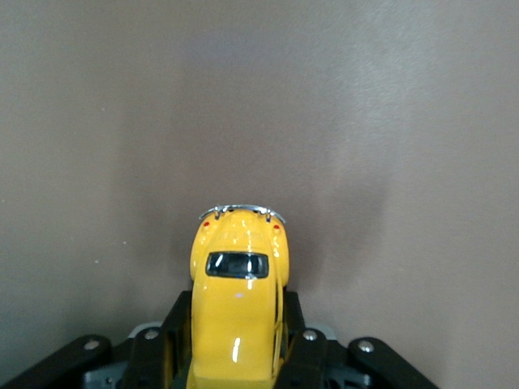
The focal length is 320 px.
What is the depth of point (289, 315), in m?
0.132
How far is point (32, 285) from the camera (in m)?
0.178
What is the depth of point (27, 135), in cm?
17.5
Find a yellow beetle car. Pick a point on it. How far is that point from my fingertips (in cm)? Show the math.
Where the fingertips would meet: pixel (240, 310), depth ≈ 16.4 cm
Yellow beetle car: pixel (238, 267), depth ≈ 13.3 cm
Forward = object depth - fingertip depth = 13.3 - 16.4 = -3.1 cm
Right of the fingertips ≈ 0.1 cm
Down from the fingertips ≈ -3.0 cm
Distance = √(forward² + right² + down²) = √((-3.1)² + 0.1² + (-3.0)²) = 4.3 cm
